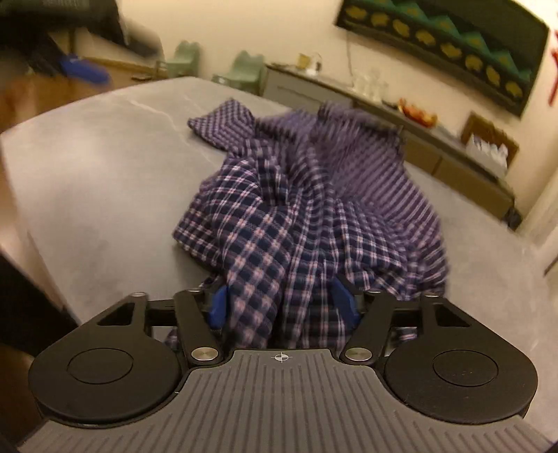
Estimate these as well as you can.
The z-distance from the camera to point 155,195 is 0.27m.
The estimated depth of point 165,72 from the camera is 1.87m.
Looking through the camera, point 344,37 is about 1.38m away.
Between point 79,315 and point 412,117, the greater distance from the camera belongs to point 412,117.
Point 94,290 lies at roughly 0.16m from the camera.
By my estimate, point 448,163 is 1.21m from the camera.
